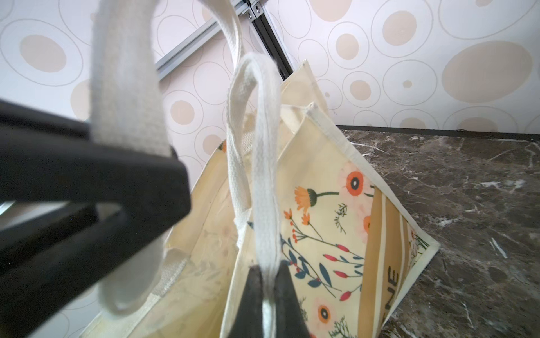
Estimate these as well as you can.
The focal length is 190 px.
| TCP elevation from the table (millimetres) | 284 |
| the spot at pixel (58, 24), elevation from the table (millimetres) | 557 |
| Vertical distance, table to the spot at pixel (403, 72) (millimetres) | 120 |
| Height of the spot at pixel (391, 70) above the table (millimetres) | 129 |
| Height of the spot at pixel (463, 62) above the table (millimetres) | 122 |
